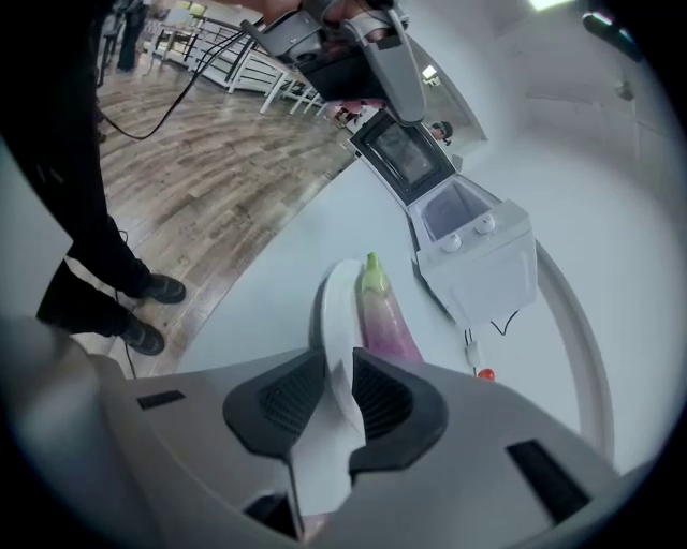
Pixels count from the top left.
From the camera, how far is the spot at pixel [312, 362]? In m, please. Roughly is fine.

0.10 m.

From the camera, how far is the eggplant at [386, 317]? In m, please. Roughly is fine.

0.13 m.

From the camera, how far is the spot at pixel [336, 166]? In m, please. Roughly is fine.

2.50 m.

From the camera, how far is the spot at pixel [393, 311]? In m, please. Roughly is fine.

0.13 m.

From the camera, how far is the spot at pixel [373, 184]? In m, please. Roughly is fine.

0.47 m.

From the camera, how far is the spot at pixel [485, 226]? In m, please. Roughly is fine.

0.23 m.

